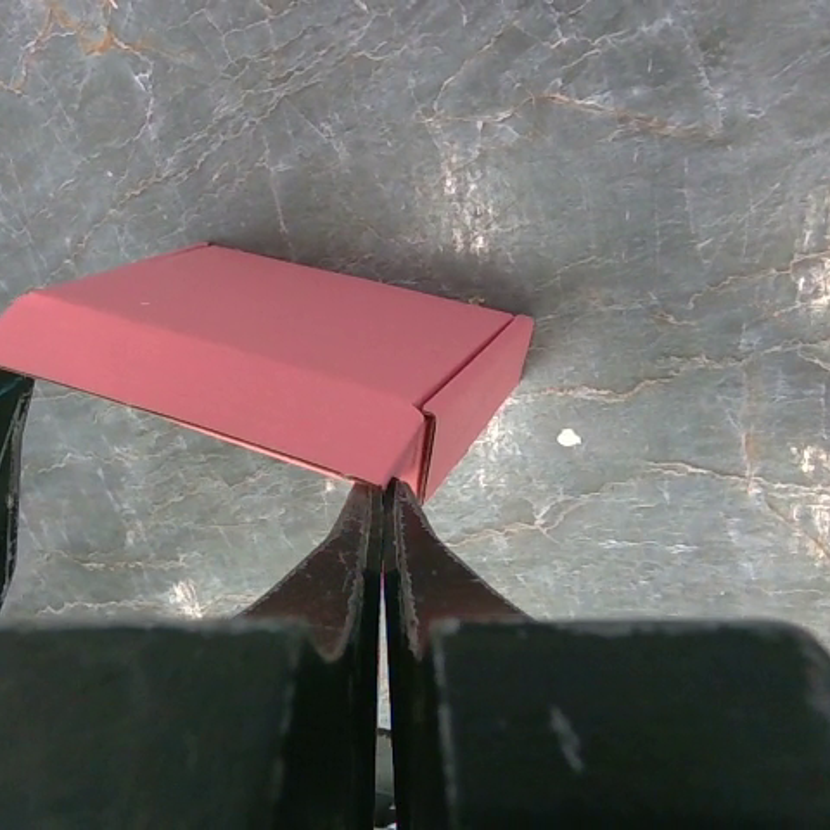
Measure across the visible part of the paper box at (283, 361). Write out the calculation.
Physical span ~ 13.7 cm
Edges: (17, 300), (494, 411)
Span in the image = sqrt((494 - 17)**2 + (411 - 300)**2) = 490 px
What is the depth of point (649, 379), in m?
0.205
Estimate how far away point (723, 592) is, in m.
0.220
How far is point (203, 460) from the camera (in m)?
0.295
